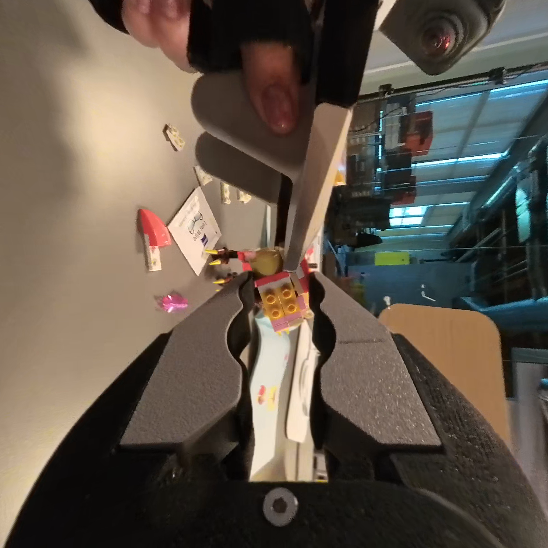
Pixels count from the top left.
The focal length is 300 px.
the surface at (179,92) depth (from camera): 24.0 centimetres
the surface at (410,394) observed depth: 7.1 centimetres
the surface at (169,167) range from camera: 22.6 centimetres
closer: the surface at (34,140) or the surface at (541,413): the surface at (34,140)
which nearer the surface at (392,126) vs the surface at (67,400): the surface at (67,400)
